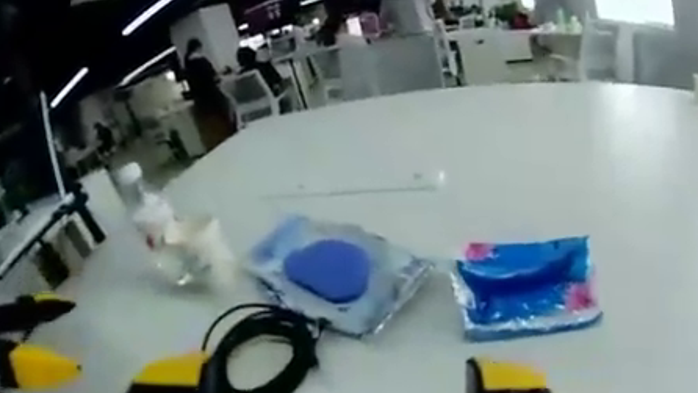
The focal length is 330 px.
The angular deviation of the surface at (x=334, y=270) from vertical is 86 deg.
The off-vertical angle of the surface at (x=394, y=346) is 90 deg.
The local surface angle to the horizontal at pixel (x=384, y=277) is 20 deg.
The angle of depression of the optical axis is 28 deg.
